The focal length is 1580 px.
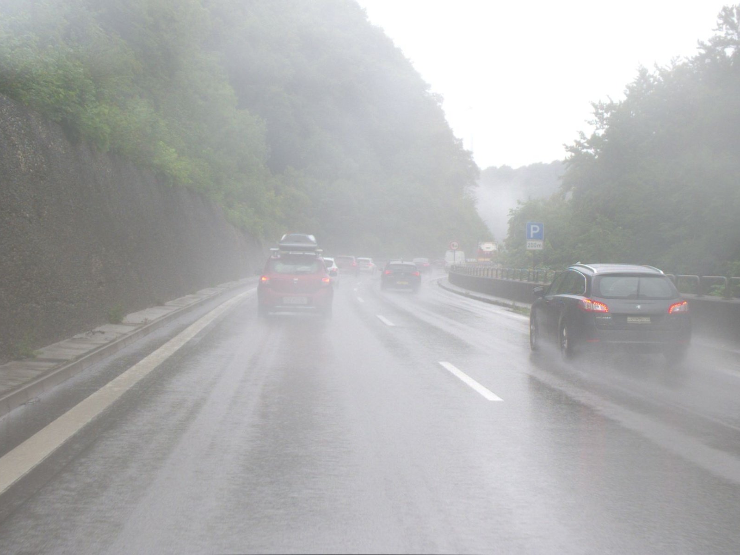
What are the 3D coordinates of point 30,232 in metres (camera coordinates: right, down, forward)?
(-4.66, -0.62, 21.68)

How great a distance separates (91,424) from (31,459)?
2.18 metres

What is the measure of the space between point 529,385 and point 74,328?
33090 millimetres

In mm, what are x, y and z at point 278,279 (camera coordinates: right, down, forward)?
(-2016, 47, 34844)

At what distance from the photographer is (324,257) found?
3523cm

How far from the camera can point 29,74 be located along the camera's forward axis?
1010 inches

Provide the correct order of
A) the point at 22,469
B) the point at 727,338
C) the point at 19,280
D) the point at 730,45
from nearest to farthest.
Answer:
the point at 22,469
the point at 19,280
the point at 727,338
the point at 730,45

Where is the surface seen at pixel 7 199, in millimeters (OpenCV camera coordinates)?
(-4786, -1026, 20801)

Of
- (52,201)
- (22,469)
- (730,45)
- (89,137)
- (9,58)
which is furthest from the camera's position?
(730,45)

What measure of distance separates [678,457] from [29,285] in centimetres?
892

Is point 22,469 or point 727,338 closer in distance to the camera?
point 22,469

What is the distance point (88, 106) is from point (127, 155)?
7.59m

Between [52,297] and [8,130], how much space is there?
2.43 meters

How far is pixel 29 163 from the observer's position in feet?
77.2

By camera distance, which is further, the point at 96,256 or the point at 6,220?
the point at 96,256

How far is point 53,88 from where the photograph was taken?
29.2 metres

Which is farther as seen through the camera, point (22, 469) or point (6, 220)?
point (6, 220)

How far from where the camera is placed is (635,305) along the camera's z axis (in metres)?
21.5

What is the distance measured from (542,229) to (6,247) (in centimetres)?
3607

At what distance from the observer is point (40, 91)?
27.1 meters

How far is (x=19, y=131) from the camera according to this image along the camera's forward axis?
77.0 ft

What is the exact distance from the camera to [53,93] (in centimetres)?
2958

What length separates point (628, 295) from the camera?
70.3 ft
